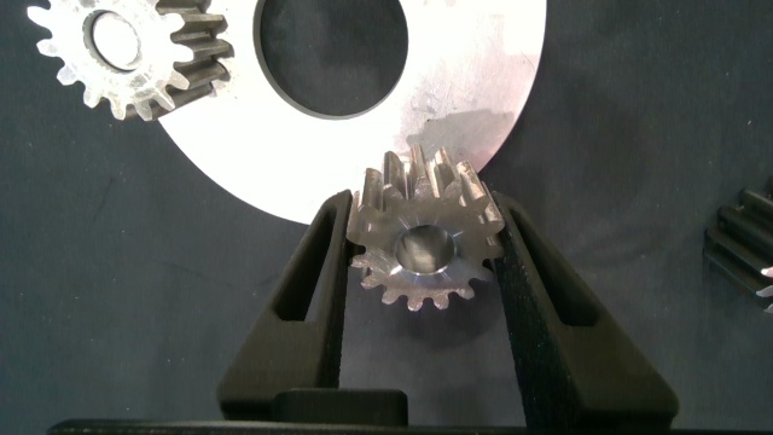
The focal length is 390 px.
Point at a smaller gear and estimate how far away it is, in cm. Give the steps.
Position in the image: (425, 242)
Opposite edges: (419, 308), (431, 160)
Size in the image = sqrt((431 - 419)^2 + (308 - 160)^2) = 148 px
Actual size ≈ 4.4 cm
Distance = focal length * actual size / size in the image = 390 * 4.4 / 148 = 11.6 cm
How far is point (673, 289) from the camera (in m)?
0.178
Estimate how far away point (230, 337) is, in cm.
19.7
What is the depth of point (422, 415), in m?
0.222
